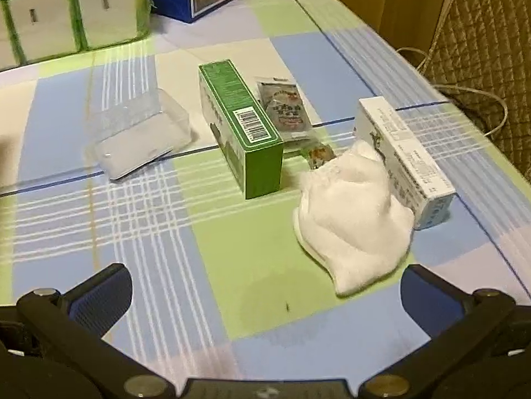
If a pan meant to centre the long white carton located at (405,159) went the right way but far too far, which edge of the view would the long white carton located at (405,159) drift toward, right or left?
left

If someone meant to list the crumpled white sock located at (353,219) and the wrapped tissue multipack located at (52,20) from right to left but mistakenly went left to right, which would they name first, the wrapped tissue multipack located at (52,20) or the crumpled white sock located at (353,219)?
the wrapped tissue multipack

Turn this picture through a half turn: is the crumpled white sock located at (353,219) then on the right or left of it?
left

